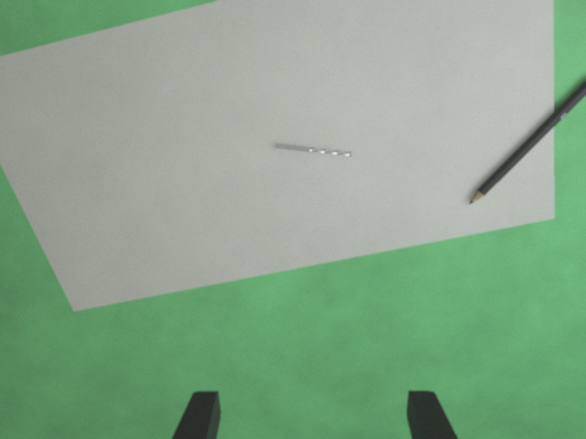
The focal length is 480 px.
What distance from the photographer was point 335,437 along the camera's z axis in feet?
1.52

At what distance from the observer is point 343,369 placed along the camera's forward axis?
1.404 feet

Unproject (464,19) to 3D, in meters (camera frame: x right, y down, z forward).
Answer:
(0.111, -0.129, 0.307)

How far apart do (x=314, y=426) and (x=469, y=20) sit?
373mm

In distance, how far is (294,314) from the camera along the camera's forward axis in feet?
1.32

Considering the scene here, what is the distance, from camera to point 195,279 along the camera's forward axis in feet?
1.28

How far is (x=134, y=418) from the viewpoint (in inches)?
17.91

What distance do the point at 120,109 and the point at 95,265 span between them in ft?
0.43

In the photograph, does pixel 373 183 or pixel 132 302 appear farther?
pixel 132 302

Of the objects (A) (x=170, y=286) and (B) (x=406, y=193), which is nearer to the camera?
(B) (x=406, y=193)

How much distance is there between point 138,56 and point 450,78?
21.1 centimetres

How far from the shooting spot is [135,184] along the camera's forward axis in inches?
14.01

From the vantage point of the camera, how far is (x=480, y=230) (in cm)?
36.9

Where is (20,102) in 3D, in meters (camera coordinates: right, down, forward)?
(-0.190, -0.081, 0.332)

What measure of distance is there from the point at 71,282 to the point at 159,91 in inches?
7.02

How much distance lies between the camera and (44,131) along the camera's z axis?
1.115ft

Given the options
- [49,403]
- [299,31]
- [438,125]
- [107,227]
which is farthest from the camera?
[49,403]
